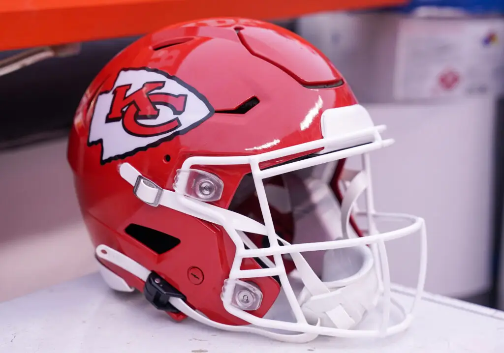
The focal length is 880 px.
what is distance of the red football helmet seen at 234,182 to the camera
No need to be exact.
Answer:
0.71 metres
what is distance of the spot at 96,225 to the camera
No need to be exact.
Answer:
0.79 metres
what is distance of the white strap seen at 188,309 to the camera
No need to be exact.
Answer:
0.75 metres
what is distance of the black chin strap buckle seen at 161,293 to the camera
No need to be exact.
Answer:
0.75 metres
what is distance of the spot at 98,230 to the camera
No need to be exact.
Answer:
0.79 metres
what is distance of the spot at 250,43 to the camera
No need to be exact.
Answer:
0.75 metres
